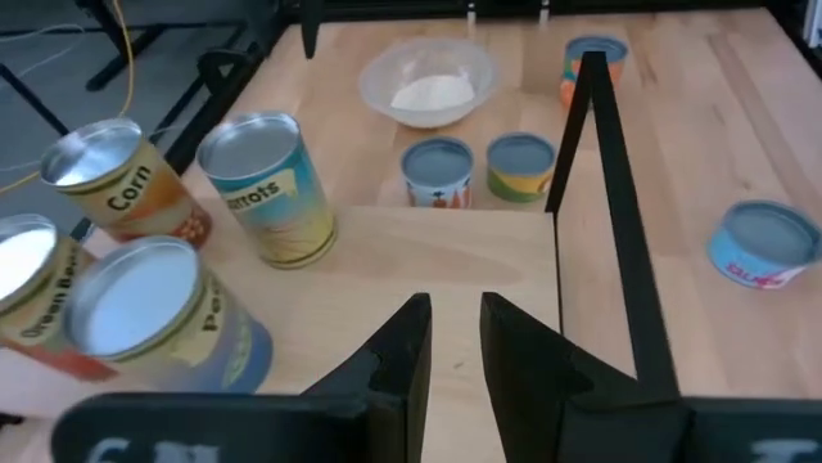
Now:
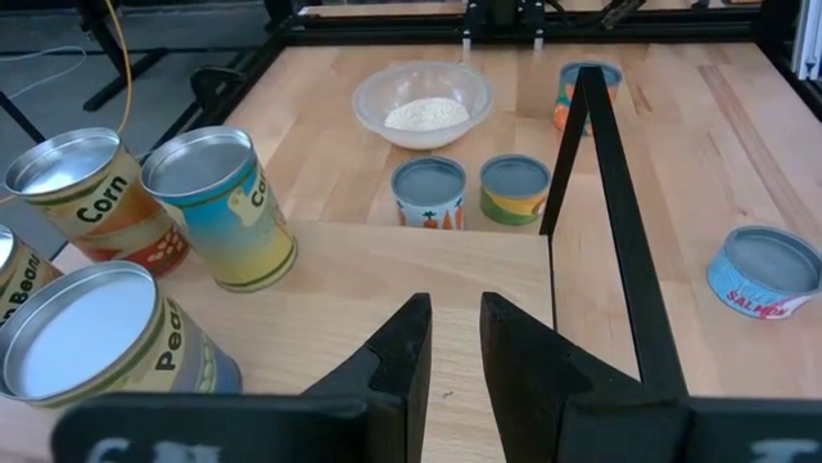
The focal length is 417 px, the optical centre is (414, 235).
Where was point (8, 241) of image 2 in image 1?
[50, 231]
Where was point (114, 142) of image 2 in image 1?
[137, 132]
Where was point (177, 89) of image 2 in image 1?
[178, 66]
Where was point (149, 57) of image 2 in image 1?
[148, 33]
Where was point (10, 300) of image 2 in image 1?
[57, 285]
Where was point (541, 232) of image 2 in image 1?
[546, 209]
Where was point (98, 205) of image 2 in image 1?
[125, 193]
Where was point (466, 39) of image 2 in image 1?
[471, 12]
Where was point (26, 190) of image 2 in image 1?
[59, 182]
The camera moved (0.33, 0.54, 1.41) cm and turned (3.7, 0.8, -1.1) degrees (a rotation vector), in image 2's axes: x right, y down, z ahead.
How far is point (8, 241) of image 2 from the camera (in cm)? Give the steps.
Same point in image 1: (50, 231)
Lens distortion: small
Without the rotation = (50, 231) rotated by (-3.7, -0.8, 1.1) degrees = (39, 251)
Shift in x = 39 - 8 = 31 px
Pixels from centre = 39 - 414 = -375 px
Depth = (focal length * move right - pixels from centre * move ahead) / shift = (417 * 0.33 - (-375) * 1.41) / 31 = (137.61 - (-528.75)) / 31 = 666.36 / 31 = 21.5 cm
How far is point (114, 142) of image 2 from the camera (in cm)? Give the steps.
Same point in image 1: (137, 132)
Lens distortion: small
Without the rotation = (137, 132) rotated by (-3.7, -0.8, 1.1) degrees = (134, 154)
Shift in x = 134 - 114 = 20 px
Pixels from centre = 134 - 414 = -280 px
Depth = (focal length * move right - pixels from centre * move ahead) / shift = (417 * 0.33 - (-280) * 1.41) / 20 = (137.61 - (-394.8)) / 20 = 532.41 / 20 = 26.6 cm
